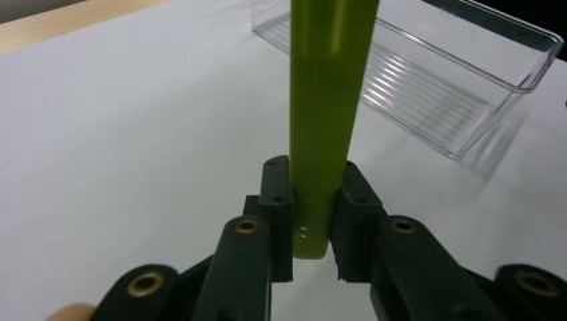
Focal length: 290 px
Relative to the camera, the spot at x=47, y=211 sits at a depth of 19 cm.
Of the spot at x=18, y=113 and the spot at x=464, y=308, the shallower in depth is the spot at x=464, y=308.
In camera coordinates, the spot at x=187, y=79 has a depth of 27 cm.
